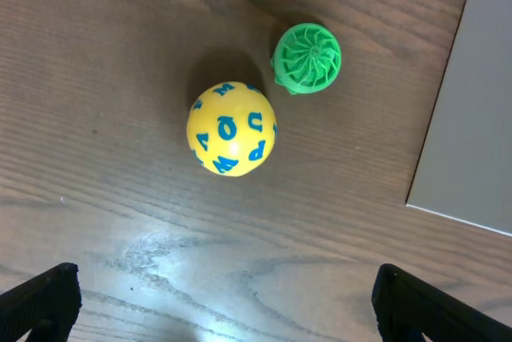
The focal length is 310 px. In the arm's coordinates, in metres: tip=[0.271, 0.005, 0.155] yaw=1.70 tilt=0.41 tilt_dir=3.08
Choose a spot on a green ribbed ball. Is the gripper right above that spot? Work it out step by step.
Green ribbed ball: pixel (305, 58)
Going straight down, the gripper lands at: (205, 201)
Gap right in the picture ≈ 0.073 m
Gap up in the picture ≈ 0.111 m
Picture right, in the arm's axes = (cos(yaw), sin(yaw)) = (cos(1.70), sin(1.70)) = (-0.129, 0.992)
Picture up, in the arm's axes = (-sin(yaw), cos(yaw)) = (-0.992, -0.129)
Move = gap right · picture right + gap up · picture up = 0.073 · (-0.129, 0.992) + 0.111 · (-0.992, -0.129) = (-0.120, 0.058) m
New position = tip + move = (0.271, 0.005) + (-0.120, 0.058) = (0.151, 0.063) m
Distance to move = √((-0.120)² + 0.058²) = 0.133 m
Lined up (within 0.02 m)? 0.133 ≥ 0.02, so no
